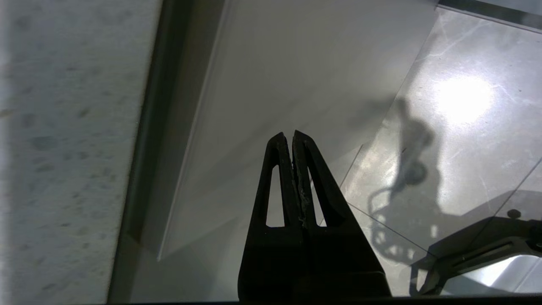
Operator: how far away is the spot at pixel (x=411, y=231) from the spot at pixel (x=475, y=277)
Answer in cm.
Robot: 27.8 cm
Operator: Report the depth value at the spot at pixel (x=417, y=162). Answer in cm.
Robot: 77.7 cm
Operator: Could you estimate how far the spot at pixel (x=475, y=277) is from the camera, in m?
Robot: 0.562 m
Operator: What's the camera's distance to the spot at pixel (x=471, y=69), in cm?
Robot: 66.8 cm
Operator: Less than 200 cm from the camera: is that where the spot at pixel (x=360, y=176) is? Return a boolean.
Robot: true
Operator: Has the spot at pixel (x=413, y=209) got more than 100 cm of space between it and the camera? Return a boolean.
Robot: false
